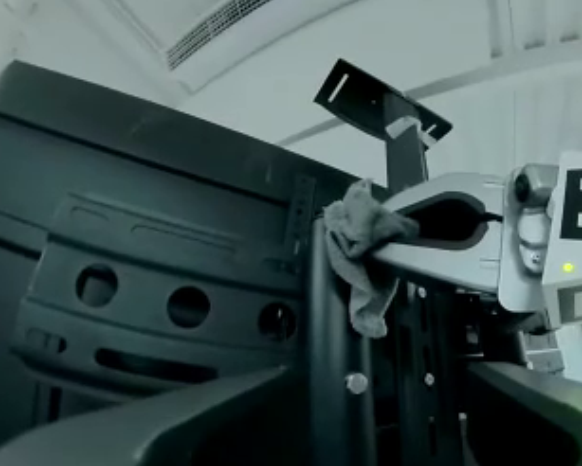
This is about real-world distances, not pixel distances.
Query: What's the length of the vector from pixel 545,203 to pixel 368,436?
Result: Estimated: 7.4 inches.
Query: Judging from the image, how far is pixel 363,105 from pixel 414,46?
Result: Approximately 35.1 inches.
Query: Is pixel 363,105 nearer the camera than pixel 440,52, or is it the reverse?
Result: Looks like pixel 363,105.
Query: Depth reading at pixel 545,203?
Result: Approximately 4.8 inches.
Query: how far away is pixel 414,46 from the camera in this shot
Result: The depth is 41.0 inches.
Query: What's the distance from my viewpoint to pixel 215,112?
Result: I'd say 63.7 inches.
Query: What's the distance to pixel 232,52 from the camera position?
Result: The depth is 49.2 inches.
